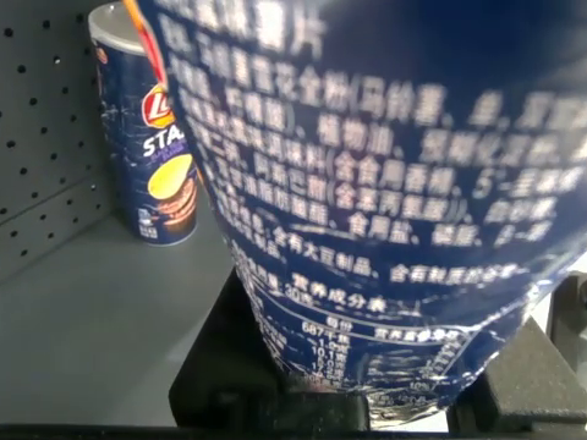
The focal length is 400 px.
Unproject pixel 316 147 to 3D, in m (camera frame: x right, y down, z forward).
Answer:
(0.002, -0.006, 0.034)

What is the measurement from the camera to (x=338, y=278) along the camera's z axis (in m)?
0.045

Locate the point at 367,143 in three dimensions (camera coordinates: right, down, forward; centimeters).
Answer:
(0.6, -0.6, 3.3)

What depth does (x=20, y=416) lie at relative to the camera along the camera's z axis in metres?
0.263

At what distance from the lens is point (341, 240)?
0.133ft

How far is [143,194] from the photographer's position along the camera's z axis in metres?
0.351

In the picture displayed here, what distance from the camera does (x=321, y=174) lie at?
3.6cm

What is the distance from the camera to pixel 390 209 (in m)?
0.037

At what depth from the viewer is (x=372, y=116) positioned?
3.1 centimetres

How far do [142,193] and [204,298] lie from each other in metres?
0.103

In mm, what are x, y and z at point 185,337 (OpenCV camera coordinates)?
(-84, 92, 322)

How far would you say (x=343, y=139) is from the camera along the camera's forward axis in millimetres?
33

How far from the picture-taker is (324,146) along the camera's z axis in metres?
0.034
